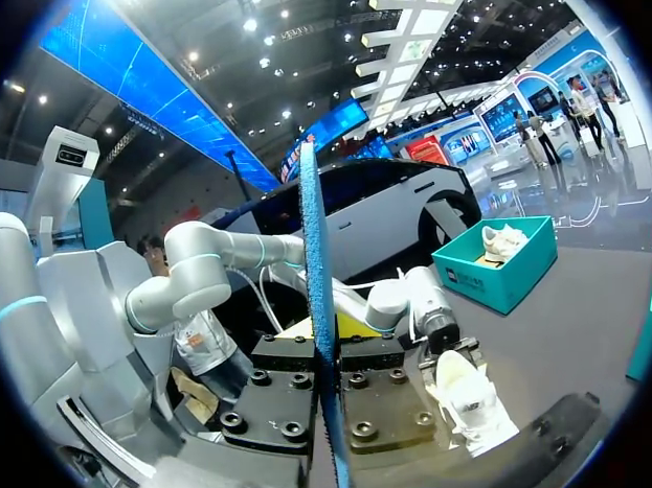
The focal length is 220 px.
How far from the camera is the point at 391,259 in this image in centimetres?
273.3

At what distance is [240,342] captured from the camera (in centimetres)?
275.1

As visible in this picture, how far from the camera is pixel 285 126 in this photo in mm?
6126

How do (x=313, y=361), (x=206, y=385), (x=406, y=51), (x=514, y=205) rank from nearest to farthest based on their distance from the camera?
(x=313, y=361), (x=206, y=385), (x=514, y=205), (x=406, y=51)

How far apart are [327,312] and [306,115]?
284.39 inches

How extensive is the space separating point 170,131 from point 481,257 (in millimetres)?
6476

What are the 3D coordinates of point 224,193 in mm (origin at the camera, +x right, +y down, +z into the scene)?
(-2950, -1435, 5850)

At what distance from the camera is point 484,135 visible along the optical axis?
17.543 feet

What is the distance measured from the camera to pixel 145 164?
447.2cm

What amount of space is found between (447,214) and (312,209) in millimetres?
949

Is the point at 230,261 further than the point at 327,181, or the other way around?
the point at 327,181

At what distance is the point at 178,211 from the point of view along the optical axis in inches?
215.73

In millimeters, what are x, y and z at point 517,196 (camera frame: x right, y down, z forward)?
(4527, -1052, 3695)

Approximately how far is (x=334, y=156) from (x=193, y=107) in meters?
4.219

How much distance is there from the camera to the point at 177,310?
1.210 ft

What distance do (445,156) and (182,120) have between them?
7576 millimetres

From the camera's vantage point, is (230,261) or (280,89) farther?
(280,89)

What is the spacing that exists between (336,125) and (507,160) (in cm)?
515.1

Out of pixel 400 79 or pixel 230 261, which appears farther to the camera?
pixel 400 79

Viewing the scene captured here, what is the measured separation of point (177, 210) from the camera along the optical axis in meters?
5.472

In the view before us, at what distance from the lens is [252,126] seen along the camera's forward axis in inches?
223.95

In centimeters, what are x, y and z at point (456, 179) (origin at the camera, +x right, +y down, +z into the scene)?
(186.8, -91.0, 267.5)

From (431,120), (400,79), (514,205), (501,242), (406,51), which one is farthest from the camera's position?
(431,120)
